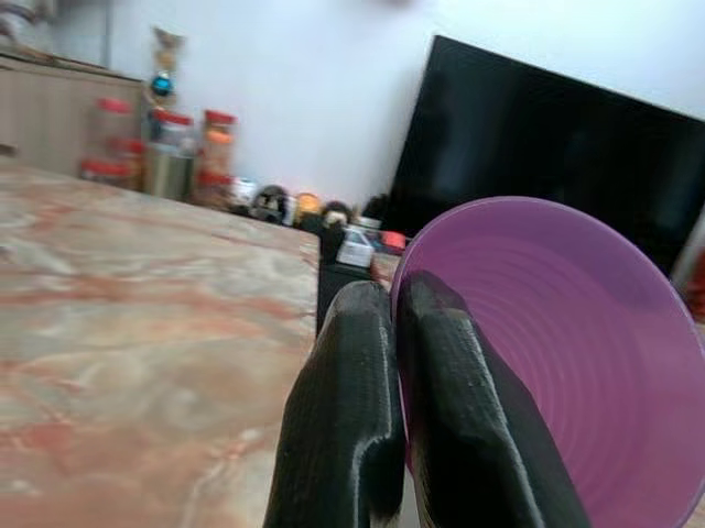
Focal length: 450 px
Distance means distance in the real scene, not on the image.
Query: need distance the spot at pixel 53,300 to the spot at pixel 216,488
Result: 0.266 m.
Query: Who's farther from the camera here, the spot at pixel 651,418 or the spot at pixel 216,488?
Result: The spot at pixel 216,488.
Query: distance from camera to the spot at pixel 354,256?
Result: 1.189 m.
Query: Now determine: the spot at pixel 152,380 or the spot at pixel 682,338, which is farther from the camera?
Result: The spot at pixel 152,380.
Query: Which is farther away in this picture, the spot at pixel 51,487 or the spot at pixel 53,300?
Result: The spot at pixel 53,300.
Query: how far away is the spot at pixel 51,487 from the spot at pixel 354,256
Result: 0.970 m.
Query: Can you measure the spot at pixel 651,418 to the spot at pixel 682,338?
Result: 0.022 m.
